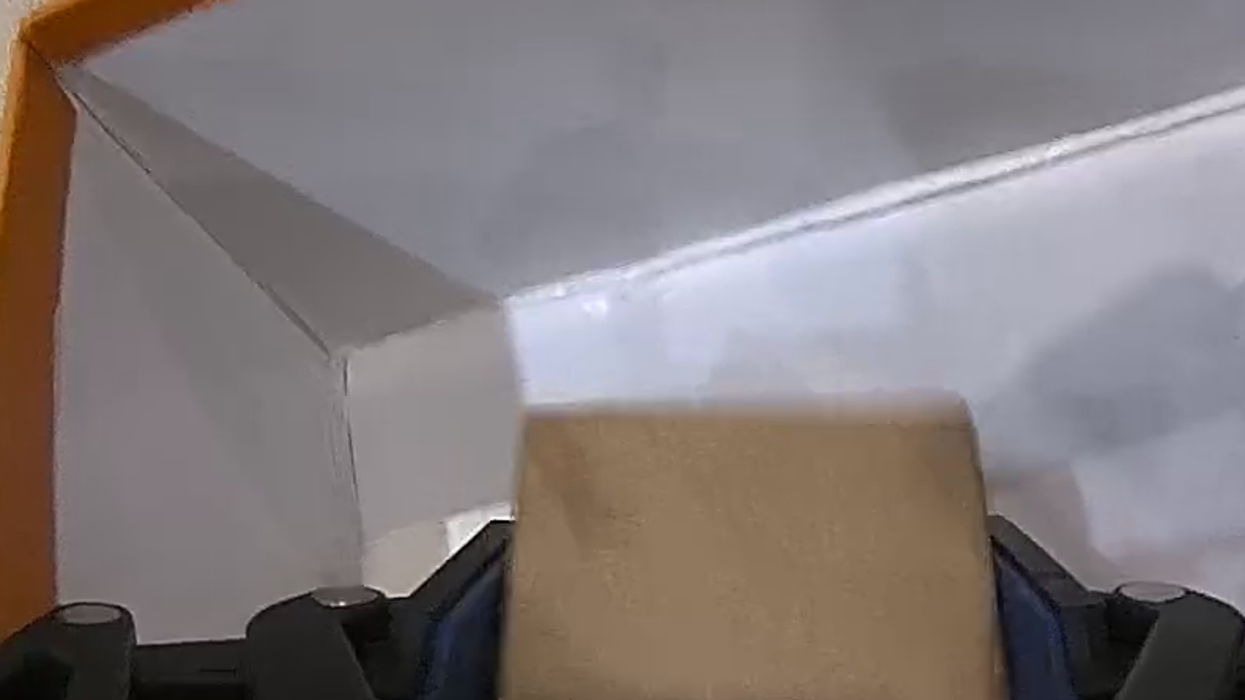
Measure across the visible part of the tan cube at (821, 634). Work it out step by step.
Actual size ≈ 5.0 cm
Edges: (505, 634), (998, 634)
Apparent size = 998 - 505 = 493 px
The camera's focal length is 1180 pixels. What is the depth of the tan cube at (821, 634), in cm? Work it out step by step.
Depth = focal length · actual size / apparent size = 1180 · 5.0 / 493 = 12.0 cm
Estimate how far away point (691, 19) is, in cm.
18.3
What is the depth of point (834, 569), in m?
0.119
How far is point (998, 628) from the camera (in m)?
0.116
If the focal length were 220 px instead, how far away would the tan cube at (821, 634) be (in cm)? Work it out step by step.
Depth = focal length · actual size / apparent size = 220 · 5.0 / 493 = 2.2 cm
